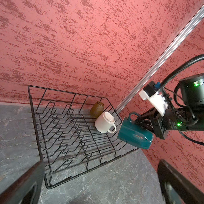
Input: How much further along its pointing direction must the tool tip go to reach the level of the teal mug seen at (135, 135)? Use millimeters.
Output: 235mm
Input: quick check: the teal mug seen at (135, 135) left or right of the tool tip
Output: right
